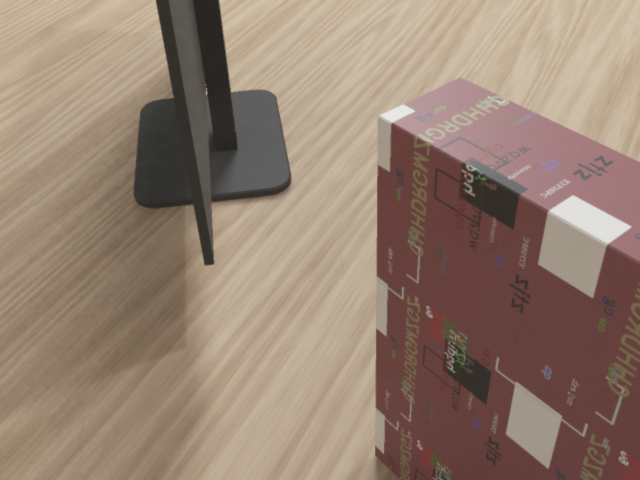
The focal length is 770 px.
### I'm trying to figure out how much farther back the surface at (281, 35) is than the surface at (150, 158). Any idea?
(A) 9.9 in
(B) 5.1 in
(A)

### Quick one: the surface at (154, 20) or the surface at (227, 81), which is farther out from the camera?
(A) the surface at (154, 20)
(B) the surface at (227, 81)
(A)

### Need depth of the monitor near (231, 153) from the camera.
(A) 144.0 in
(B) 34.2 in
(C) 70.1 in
(B)

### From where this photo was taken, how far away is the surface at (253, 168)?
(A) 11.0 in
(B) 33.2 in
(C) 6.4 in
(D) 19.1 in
(B)

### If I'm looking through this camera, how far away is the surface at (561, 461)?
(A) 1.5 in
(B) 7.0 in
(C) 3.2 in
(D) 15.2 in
(D)

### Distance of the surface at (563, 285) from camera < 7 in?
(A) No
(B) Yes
(A)

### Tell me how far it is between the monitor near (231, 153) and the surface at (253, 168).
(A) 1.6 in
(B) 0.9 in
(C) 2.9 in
(A)

